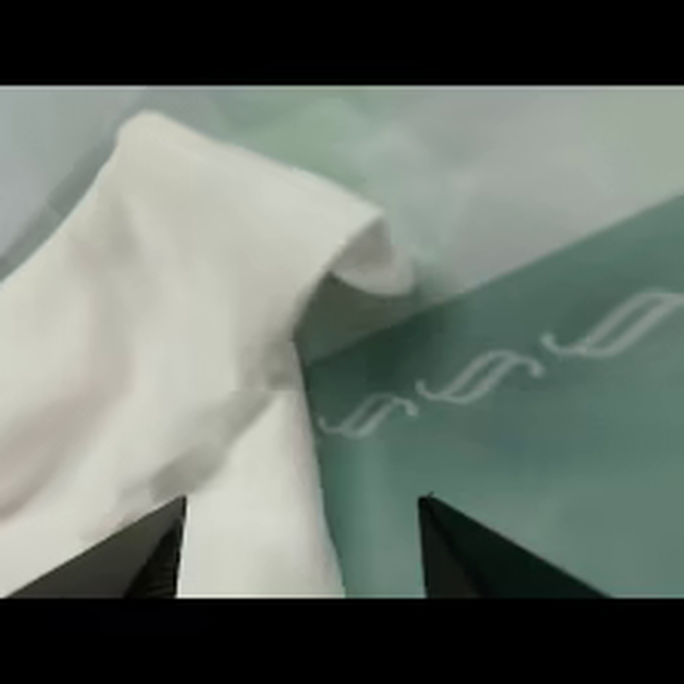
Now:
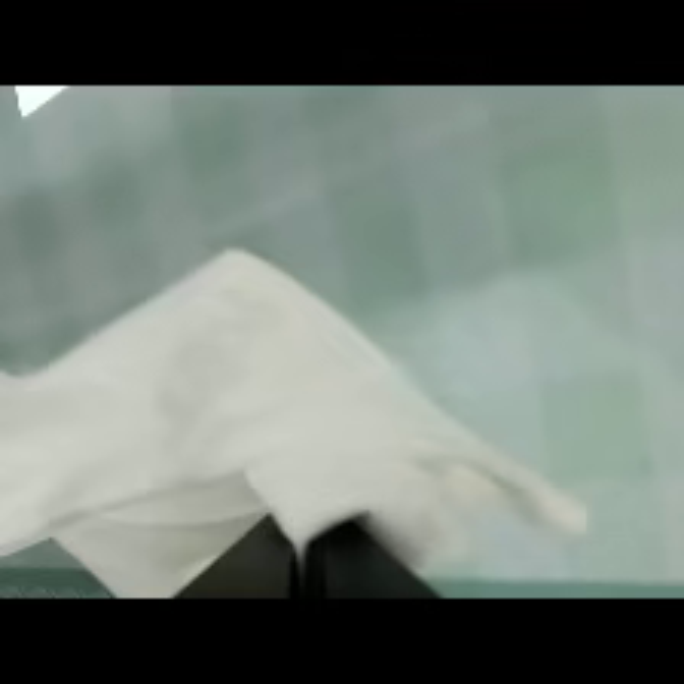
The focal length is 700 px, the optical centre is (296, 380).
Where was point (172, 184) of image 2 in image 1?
out of view
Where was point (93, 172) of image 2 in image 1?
out of view
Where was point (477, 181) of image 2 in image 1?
out of view
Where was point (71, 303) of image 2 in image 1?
out of view
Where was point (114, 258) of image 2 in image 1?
out of view
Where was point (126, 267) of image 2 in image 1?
out of view
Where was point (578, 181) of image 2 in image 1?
out of view
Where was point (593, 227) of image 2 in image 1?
out of view
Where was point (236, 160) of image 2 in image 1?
out of view
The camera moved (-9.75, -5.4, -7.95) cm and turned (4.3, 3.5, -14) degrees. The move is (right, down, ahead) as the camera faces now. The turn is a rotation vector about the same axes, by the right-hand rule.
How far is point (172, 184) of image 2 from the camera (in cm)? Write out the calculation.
In image 1: out of view, so can't triangulate
Depth by eye ≈ 34.6 cm
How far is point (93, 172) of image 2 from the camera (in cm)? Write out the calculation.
In image 1: out of view, so can't triangulate
Depth by eye ≈ 37.7 cm
